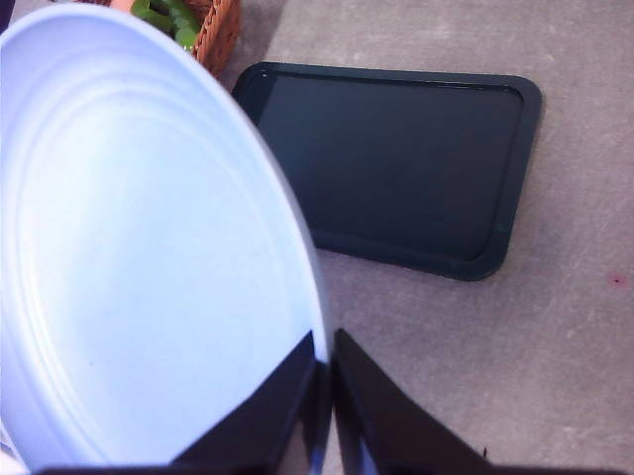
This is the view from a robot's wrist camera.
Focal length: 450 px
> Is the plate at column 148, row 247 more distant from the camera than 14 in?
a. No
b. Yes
a
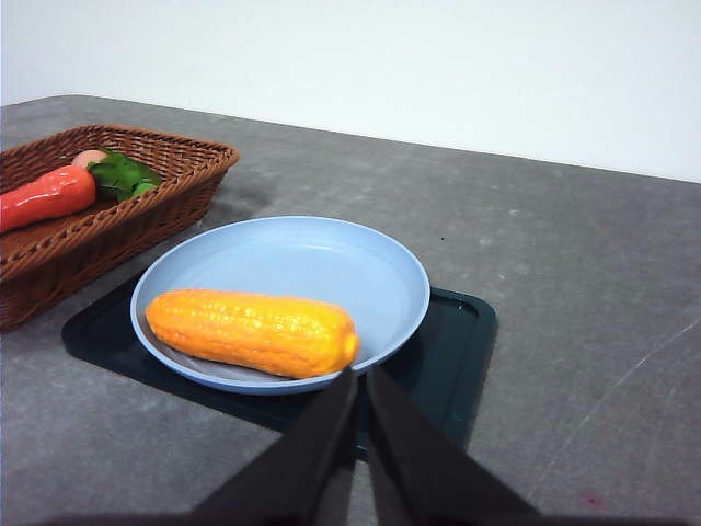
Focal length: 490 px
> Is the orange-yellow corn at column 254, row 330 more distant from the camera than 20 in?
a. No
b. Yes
a
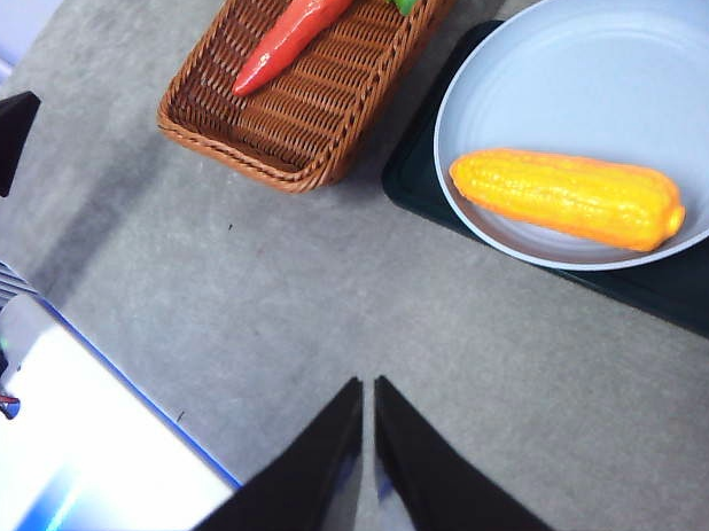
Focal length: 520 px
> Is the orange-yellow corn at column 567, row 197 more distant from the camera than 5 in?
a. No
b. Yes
b
